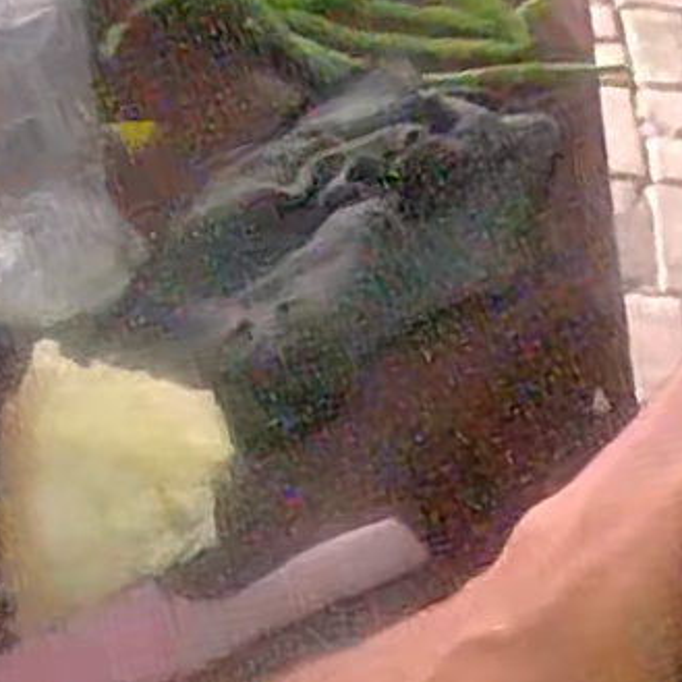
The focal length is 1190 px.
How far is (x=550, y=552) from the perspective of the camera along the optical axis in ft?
1.06

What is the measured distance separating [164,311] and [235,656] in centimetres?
14.3

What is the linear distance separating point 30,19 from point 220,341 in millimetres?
165

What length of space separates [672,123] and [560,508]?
5.649 feet

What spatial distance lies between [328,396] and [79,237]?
0.12 meters

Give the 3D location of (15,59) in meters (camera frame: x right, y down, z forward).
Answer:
(-0.140, -0.122, 0.503)

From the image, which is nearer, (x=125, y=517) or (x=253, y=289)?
(x=125, y=517)

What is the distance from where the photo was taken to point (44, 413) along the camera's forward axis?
1.308 ft

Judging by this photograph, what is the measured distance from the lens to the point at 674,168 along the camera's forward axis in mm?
1900

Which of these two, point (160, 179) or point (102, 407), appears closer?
point (102, 407)

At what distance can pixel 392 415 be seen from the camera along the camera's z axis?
1.578 feet

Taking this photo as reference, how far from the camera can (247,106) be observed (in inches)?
21.82

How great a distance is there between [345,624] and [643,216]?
151.7 centimetres

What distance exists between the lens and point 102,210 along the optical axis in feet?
1.65

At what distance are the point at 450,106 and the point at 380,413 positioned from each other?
0.15 meters

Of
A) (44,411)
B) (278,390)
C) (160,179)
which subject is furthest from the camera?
(160,179)

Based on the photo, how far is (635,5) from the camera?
2.23 meters

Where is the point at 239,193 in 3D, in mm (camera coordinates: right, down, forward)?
(-45, -64, 522)

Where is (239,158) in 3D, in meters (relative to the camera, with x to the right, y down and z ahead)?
(-0.046, -0.082, 0.537)

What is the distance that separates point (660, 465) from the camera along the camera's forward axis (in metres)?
0.33

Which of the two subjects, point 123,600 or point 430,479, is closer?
point 123,600

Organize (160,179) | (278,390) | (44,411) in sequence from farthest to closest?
(160,179) > (278,390) > (44,411)

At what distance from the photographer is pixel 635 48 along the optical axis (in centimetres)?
217.8
